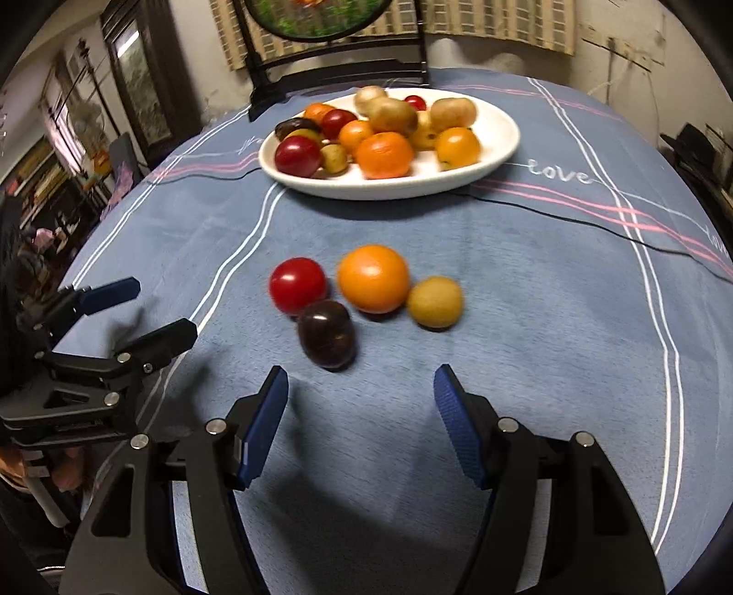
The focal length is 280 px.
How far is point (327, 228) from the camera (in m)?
0.196
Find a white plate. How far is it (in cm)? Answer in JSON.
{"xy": [497, 133], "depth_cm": 21.6}
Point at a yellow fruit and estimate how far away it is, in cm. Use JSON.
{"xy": [436, 298], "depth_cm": 12.7}
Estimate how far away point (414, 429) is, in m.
0.111
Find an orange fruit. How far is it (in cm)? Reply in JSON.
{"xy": [372, 275], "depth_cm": 13.0}
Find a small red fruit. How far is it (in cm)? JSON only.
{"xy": [298, 154], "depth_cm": 19.3}
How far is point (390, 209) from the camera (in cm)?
19.8
